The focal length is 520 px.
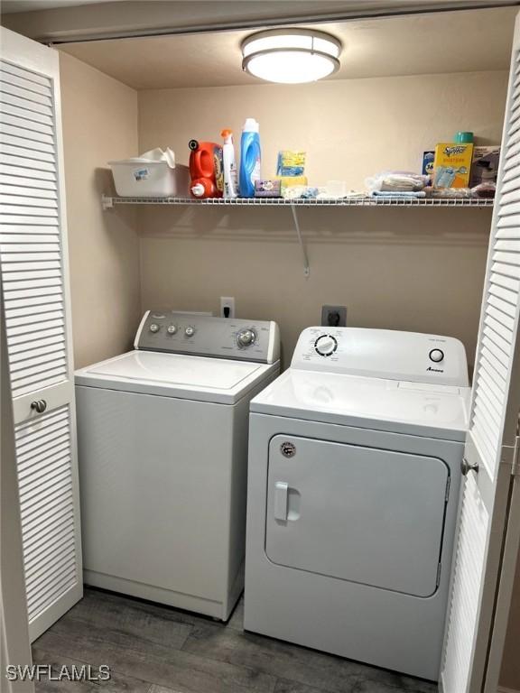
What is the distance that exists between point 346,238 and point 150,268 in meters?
1.01

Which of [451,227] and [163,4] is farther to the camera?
[451,227]

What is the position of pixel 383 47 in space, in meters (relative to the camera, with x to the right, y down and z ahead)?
(0.43, -1.05, 1.82)

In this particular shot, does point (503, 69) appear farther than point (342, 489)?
Yes

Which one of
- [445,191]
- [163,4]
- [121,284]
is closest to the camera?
[163,4]

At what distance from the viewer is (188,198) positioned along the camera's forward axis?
223cm

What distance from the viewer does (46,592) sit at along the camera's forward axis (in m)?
1.93

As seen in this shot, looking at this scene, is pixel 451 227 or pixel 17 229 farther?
pixel 451 227

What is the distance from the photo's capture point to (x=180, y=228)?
258 centimetres

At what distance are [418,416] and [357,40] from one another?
1.28m

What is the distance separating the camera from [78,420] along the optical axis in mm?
2049

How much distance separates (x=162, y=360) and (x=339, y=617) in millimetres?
1239

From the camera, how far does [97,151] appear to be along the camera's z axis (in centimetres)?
225

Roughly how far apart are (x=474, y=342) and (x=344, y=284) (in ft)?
2.03

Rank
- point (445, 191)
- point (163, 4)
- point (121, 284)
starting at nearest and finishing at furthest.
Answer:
1. point (163, 4)
2. point (445, 191)
3. point (121, 284)

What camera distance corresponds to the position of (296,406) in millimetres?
1740

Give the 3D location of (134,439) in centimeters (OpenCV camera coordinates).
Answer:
(-48, 36, 198)

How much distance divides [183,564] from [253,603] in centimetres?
31

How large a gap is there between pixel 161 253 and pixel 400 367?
133 centimetres

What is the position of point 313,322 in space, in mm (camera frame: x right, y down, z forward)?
(254, -113, 2453)

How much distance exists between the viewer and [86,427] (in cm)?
204

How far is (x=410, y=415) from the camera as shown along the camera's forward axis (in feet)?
5.51

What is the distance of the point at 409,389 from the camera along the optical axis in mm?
1989
